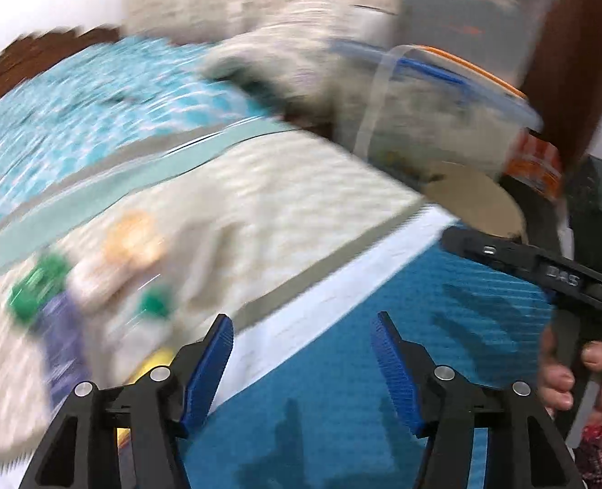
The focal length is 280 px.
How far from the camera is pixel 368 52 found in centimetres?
43.3

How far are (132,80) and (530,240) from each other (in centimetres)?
157.0

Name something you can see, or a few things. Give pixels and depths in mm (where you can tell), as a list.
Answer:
- clear storage box (438, 115)
- blue textured mat (356, 401): 184 mm
- cream zigzag blanket (265, 201): 341 mm

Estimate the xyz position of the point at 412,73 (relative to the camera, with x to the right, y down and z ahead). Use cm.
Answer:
(20.9, -32.3, 42.3)

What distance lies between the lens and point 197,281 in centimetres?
25.2

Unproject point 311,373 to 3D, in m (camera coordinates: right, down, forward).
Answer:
(0.008, 0.099, 0.199)

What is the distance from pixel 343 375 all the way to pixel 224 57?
0.73 metres

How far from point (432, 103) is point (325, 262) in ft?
1.36

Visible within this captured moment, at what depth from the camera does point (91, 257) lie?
8.47 inches

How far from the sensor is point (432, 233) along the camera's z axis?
322mm

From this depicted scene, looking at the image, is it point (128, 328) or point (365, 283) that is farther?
point (365, 283)

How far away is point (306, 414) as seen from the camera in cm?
17.5

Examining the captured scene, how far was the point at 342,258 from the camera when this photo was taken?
11.26 inches

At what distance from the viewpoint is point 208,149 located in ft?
1.43

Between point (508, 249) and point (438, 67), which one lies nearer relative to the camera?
point (508, 249)

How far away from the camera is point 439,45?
41.4 centimetres

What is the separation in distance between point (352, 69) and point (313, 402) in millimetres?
592
